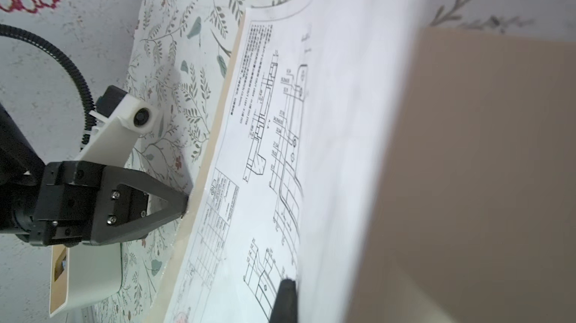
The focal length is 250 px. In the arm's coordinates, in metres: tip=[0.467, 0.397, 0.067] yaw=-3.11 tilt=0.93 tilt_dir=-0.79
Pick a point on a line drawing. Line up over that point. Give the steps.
Line drawing: pixel (256, 160)
Going straight down, the gripper lands at: (350, 270)
Offset right in the image ≈ -0.072 m
Offset up in the image ≈ 0.057 m
Image right, in the arm's axes = (cos(yaw), sin(yaw)) = (cos(-3.11), sin(-3.11)) = (-1.000, -0.032)
Image up, in the arm's axes = (-sin(yaw), cos(yaw)) = (0.032, -1.000)
Move = offset right × image right + offset up × image up = -0.072 × (-1.000, -0.032) + 0.057 × (0.032, -1.000) = (0.074, -0.055) m
Target = tip + move = (0.467, 0.397) + (0.074, -0.055) = (0.541, 0.342) m
Distance to move = √(0.074² + (-0.055)²) = 0.092 m
Lined up before the move (within 0.02 m)? 0.092 ≥ 0.02, so no
